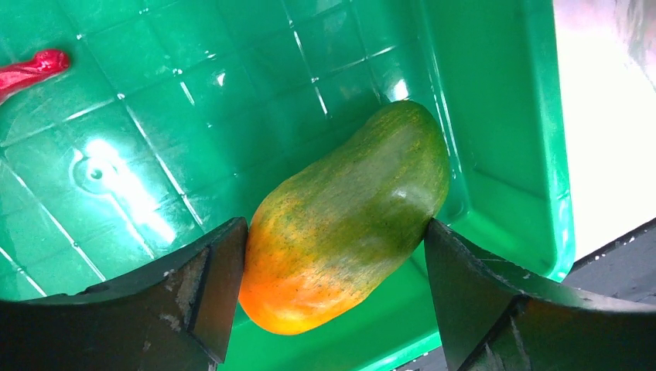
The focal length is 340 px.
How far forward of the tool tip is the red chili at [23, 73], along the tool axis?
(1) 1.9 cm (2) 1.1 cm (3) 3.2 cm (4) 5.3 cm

3

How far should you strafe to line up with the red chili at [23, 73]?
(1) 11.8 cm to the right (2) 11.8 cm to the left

2

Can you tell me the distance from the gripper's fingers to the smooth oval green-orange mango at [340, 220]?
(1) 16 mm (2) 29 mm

2

